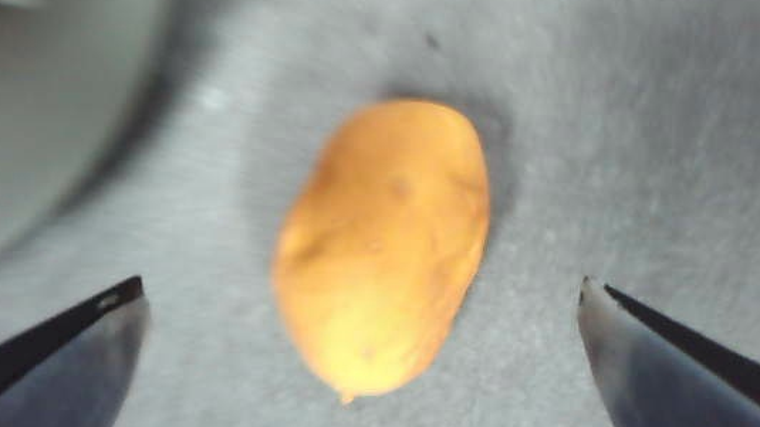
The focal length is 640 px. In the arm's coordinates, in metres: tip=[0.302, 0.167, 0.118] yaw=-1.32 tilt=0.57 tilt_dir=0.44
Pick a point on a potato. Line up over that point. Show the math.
Potato: pixel (384, 241)
Spot straight below the gripper: (383, 292)
Error right in the image: about 0.001 m
Error up in the image: about 0.014 m
Image right, in the arm's axes = (cos(yaw), sin(yaw)) = (cos(-1.32), sin(-1.32)) = (0.248, -0.969)
Image up, in the arm's axes = (-sin(yaw), cos(yaw)) = (0.969, 0.248)
Move = error right * image right + error up * image up = 0.001 * (0.248, -0.969) + 0.014 * (0.969, 0.248) = (0.014, 0.003) m
Goal = tip + move = (0.302, 0.167) + (0.014, 0.003) = (0.316, 0.170) m
Length of the move = sqrt(0.014^2 + 0.003^2) = 0.014 m
Lined up before the move (within 0.02 m)? 0.014 < 0.02, so yes
